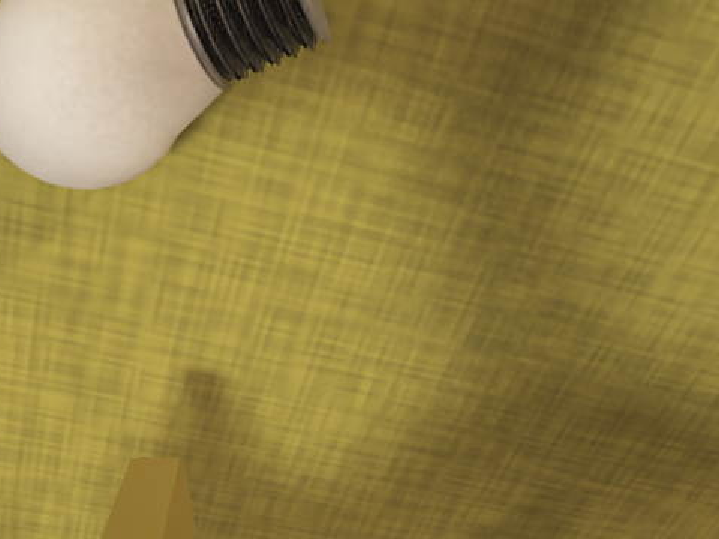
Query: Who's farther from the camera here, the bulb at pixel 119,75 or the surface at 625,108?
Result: The surface at 625,108
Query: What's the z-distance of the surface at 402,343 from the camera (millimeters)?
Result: 116 mm
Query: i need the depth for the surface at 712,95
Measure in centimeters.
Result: 9.8 cm
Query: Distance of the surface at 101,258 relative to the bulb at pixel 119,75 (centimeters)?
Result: 3.9 cm
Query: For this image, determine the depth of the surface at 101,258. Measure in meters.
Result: 0.105 m
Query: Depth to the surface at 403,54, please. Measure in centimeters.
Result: 9.3 cm
